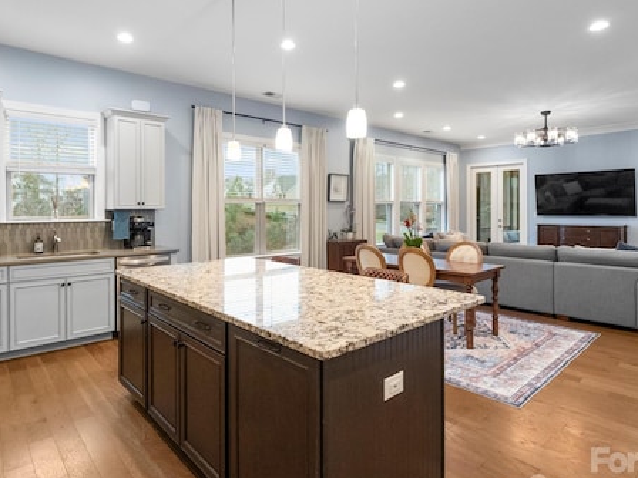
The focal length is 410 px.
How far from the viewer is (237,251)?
18.3 feet

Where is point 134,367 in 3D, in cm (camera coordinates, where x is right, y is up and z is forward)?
(-122, -84, 266)

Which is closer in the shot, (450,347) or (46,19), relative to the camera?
(46,19)

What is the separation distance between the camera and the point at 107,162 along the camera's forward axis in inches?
164

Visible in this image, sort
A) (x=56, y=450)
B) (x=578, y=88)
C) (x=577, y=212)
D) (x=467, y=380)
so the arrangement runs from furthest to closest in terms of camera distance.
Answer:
(x=577, y=212) > (x=578, y=88) > (x=467, y=380) > (x=56, y=450)

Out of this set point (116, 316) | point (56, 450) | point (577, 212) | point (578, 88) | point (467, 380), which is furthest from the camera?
point (577, 212)

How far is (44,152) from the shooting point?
3890 mm

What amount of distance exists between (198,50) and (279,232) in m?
2.94

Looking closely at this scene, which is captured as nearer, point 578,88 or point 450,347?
point 450,347

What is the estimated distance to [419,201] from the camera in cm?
893

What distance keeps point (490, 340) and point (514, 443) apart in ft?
5.85

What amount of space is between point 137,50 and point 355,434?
12.8ft

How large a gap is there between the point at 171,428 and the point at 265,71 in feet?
12.1

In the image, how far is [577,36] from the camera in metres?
3.81

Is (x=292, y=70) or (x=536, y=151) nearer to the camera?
(x=292, y=70)

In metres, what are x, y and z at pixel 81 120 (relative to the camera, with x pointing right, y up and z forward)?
(-2.51, 1.26, 4.04)

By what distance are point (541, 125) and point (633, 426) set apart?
626 centimetres

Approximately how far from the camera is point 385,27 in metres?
3.50

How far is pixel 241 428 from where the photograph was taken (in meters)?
1.73

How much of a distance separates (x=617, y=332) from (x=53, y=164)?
6097 millimetres

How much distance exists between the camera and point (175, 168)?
477cm

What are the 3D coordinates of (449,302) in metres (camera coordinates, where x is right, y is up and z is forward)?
(0.58, -0.28, 1.95)

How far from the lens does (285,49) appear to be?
383cm
